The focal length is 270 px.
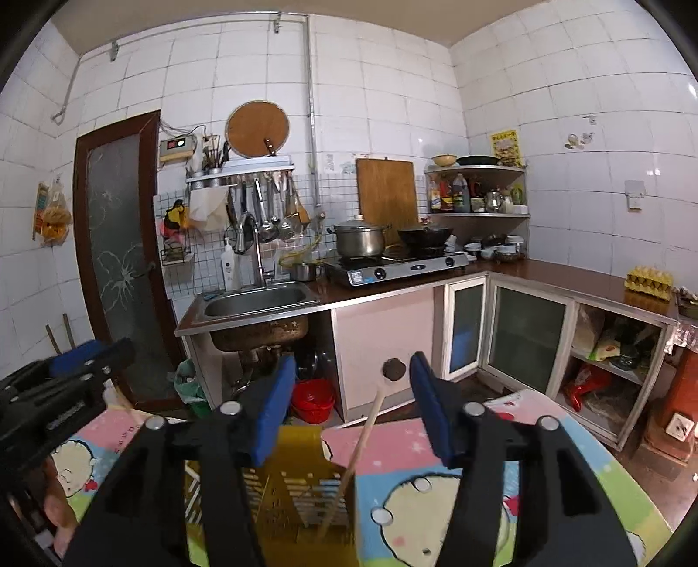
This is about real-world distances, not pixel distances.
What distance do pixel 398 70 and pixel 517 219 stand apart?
1.428m

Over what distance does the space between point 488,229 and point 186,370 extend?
2264 millimetres

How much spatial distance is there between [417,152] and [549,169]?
0.959 metres

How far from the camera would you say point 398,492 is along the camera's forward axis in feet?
0.803

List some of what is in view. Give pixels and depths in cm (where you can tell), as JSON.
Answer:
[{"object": "pot", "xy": [360, 238], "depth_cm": 123.6}, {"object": "stove", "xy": [397, 266], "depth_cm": 121.8}, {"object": "pink cabinet door", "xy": [384, 349], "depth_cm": 126.1}, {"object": "wooden chopstick", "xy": [358, 454]}, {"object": "wok", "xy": [425, 238], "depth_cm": 135.1}, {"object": "cartoon-printed mat", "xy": [419, 516]}]

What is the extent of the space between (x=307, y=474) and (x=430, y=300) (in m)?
1.213

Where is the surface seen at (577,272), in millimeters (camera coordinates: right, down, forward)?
(1341, -83, 1156)

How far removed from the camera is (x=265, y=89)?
4.085ft

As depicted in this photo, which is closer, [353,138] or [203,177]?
[203,177]

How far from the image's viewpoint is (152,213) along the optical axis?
1.163 meters

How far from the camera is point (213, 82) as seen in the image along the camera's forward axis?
1.105m

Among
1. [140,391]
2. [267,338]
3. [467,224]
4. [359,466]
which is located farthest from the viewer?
[467,224]

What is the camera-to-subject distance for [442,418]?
7.6cm

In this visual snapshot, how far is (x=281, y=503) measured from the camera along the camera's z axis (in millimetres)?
184

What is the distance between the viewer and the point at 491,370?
4.629 ft

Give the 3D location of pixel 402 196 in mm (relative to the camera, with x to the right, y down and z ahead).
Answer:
(348, -603, 1703)

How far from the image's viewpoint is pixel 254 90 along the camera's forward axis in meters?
1.221

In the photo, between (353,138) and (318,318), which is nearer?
(318,318)
